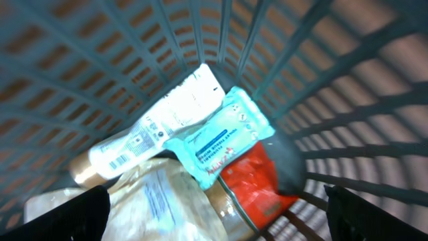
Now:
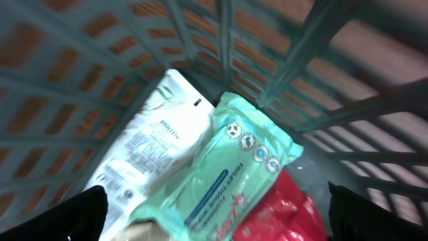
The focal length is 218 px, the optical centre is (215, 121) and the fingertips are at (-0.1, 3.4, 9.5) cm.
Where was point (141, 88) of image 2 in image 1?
[182, 71]
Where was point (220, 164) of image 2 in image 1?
[223, 125]
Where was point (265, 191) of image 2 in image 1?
[246, 150]
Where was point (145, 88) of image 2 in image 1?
[184, 72]
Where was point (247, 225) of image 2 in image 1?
[231, 168]
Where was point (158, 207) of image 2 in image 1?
[183, 140]
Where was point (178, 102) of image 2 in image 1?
[204, 85]
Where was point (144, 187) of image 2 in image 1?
[170, 132]
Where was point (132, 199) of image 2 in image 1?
[162, 137]
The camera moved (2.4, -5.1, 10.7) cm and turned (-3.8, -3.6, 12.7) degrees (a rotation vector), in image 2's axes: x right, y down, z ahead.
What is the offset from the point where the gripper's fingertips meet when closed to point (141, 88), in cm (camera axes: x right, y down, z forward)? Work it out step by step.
Same point in image 1: (182, 71)
Lens distortion: small
With the camera's turn undone = (182, 71) rotated by (3.8, 3.6, -12.7) degrees = (184, 63)
Shift in x = 184 − 141 = 43 px
Pixels from centre = 184 − 215 = -31 px
Depth = (focal length × move right − pixels from centre × move ahead) / shift = (218 × 2.4 − (-31) × 10.7) / 43 = (523.2 − (-331.7)) / 43 = 854.9 / 43 = 19.9 cm
Right of the camera = (x − centre x) × depth / focal length = (141 − 215) × 19.9 / 218 = -6.8 cm
Down from the camera = (y − centre y) × depth / focal length = (88 − 121) × 19.9 / 218 = -3.0 cm
From the fingertips = (right, down, depth) − fingertips = (-6.8, -3.0, 19.9) − (-0.1, 3.4, 9.5) = (-6.7, -6.4, 10.4) cm
Between the fingers? no
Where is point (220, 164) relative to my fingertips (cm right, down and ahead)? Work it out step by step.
Same point in image 1: (223, 125)
Lens distortion: small
With the camera's turn undone = (223, 125) rotated by (3.8, 3.6, -12.7) degrees = (236, 107)
Shift in y = 107 − 164 = -57 px
Pixels from centre = 107 − 121 = -14 px
Depth = (focal length × move down − pixels from centre × move ahead) / shift = (218 × (-5.1) − (-14) × 10.7) / (-57) = (-1111.8 − (-149.8)) / (-57) = -962 / (-57) = 16.9 cm
Right of the camera = (x − centre x) × depth / focal length = (220 − 215) × 16.9 / 218 = 0.4 cm
Down from the camera = (y − centre y) × depth / focal length = (164 − 121) × 16.9 / 218 = 3.3 cm
From the fingertips = (right, down, depth) − fingertips = (0.4, 3.3, 16.9) − (-0.1, 3.4, 9.5) = (0.5, -0.1, 7.4) cm
Between the fingers? no
